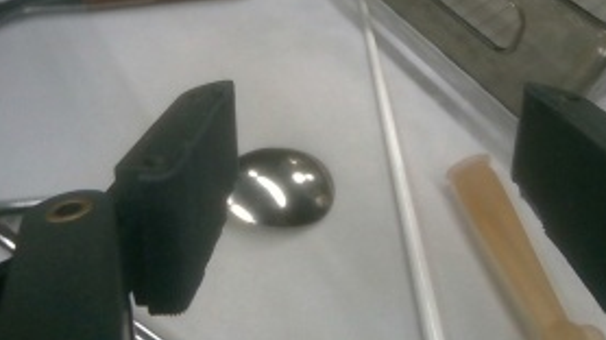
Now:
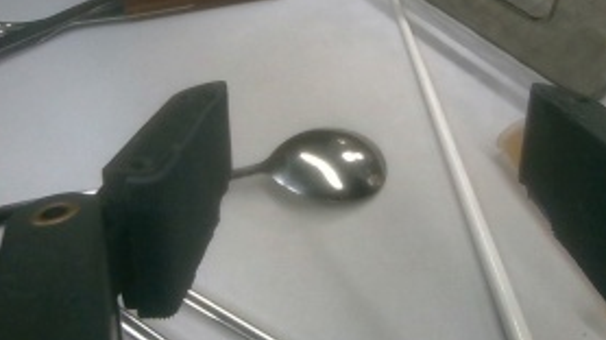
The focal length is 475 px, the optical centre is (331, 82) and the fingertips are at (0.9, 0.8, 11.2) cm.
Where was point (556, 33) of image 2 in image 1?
[519, 64]
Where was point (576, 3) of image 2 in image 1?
[539, 39]
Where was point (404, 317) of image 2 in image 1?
out of view
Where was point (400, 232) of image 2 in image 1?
[340, 260]
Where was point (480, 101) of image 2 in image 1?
[437, 126]
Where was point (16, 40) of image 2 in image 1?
out of view
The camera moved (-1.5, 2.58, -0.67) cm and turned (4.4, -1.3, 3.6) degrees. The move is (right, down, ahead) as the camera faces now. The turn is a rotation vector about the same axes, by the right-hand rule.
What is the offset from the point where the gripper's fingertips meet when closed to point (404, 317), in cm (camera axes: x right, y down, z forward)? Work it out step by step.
Same point in image 1: out of view, so can't triangulate
Estimated depth ≈ 17.0 cm
Right of the camera = (x - centre x) × depth / focal length = (404 - 331) × 17.0 / 475 = 2.6 cm
Down from the camera = (y - centre y) × depth / focal length = (317 - 82) × 17.0 / 475 = 8.4 cm
Offset = (right, down, depth) - fingertips = (2.6, 8.4, 17.0) - (0.9, 0.8, 11.2) = (1.7, 7.6, 5.8) cm
Is that point where the fingertips would close? no
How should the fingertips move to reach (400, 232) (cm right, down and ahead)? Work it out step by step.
Same point in image 1: (340, 260)
Lens distortion: small
Without the rotation = (340, 260) rotated by (-4.4, 1.3, -3.6) degrees = (364, 302)
Shift in y = 302 - 232 = 70 px
Pixels from centre = 302 - 82 = 220 px
Depth = (focal length × move down - pixels from centre × move ahead) / shift = (475 × 2.58 - 220 × (-0.67)) / 70 = (1225.5 - (-147.4)) / 70 = 1372.9 / 70 = 19.6 cm
Right of the camera = (x - centre x) × depth / focal length = (400 - 331) × 19.6 / 475 = 2.8 cm
Down from the camera = (y - centre y) × depth / focal length = (232 - 82) × 19.6 / 475 = 6.2 cm
Offset = (right, down, depth) - fingertips = (2.8, 6.2, 19.6) - (0.9, 0.8, 11.2) = (1.9, 5.4, 8.4) cm
Is that point where the fingertips would close? no
